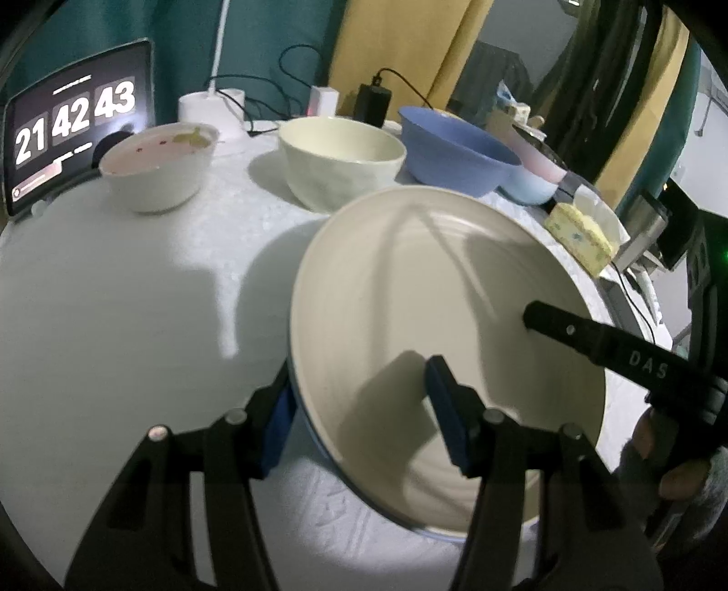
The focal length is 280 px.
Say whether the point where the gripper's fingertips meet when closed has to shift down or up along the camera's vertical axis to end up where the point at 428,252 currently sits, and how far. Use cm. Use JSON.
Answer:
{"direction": "up", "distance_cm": 5.9}

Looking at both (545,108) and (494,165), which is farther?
(545,108)

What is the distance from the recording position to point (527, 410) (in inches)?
5.20

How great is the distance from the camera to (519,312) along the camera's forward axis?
6.43 inches

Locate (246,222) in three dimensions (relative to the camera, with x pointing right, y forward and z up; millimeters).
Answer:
(-96, 214, 58)

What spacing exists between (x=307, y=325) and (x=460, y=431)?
0.069 meters

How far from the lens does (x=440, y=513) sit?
0.267 feet

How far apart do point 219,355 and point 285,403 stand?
0.238ft

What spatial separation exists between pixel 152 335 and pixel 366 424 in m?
0.135

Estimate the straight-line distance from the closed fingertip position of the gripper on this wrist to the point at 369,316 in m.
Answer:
0.024

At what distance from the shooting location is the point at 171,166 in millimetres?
154

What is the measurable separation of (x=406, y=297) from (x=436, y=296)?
1.9 cm

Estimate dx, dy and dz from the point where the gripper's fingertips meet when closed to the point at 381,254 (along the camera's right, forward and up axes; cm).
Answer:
(1.1, 2.3, 5.6)

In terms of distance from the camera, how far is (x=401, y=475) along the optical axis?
0.095 metres

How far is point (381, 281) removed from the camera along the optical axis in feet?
0.480

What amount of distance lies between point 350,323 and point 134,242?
0.193 metres

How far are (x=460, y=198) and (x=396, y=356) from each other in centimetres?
11.4

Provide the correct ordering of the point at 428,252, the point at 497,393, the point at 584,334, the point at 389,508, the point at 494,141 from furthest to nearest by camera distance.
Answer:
1. the point at 494,141
2. the point at 428,252
3. the point at 497,393
4. the point at 584,334
5. the point at 389,508

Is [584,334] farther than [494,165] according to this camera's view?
No

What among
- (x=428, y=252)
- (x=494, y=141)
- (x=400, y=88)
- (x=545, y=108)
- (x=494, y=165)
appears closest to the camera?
(x=428, y=252)

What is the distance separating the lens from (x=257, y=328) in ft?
0.523

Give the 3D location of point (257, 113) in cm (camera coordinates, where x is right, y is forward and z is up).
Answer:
(-16.2, 34.7, 27.9)

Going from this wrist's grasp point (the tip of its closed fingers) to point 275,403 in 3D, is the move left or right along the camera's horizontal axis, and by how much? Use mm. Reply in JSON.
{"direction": "left", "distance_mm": 28}

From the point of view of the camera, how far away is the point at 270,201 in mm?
239

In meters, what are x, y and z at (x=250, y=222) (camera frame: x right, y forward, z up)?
(-0.093, 0.215, 0.059)

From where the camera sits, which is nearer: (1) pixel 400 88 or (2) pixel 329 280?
(2) pixel 329 280

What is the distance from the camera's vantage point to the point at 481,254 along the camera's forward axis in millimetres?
177
